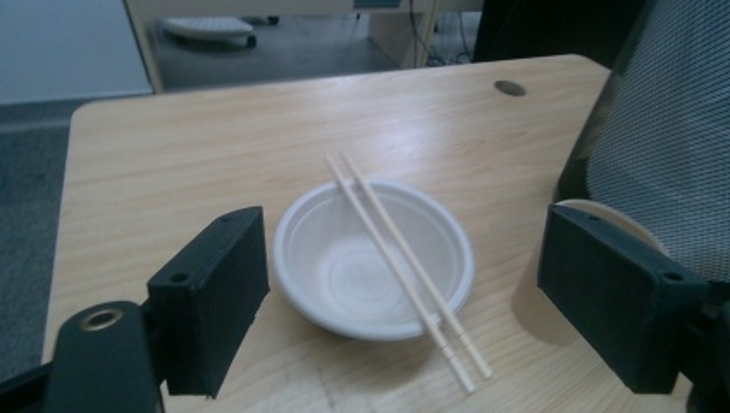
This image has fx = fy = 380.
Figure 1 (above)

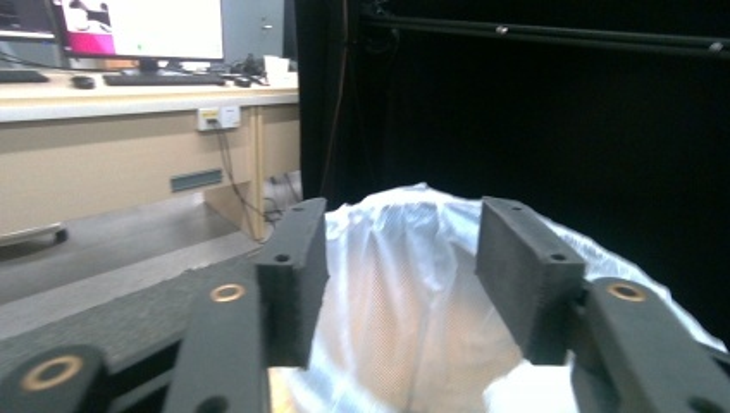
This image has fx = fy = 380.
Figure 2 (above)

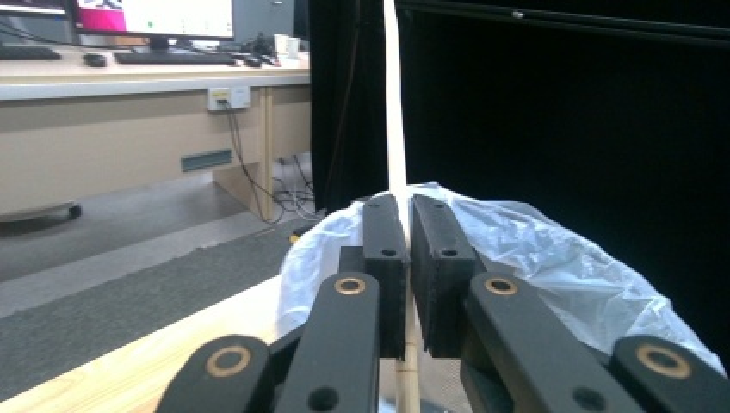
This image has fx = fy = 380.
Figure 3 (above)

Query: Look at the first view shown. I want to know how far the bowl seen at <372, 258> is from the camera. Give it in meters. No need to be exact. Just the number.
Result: 0.30
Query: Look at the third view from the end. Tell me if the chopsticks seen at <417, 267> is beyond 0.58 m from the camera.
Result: nope
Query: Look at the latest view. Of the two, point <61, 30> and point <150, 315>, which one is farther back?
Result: point <61, 30>
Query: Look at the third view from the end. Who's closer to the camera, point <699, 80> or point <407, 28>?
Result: point <699, 80>
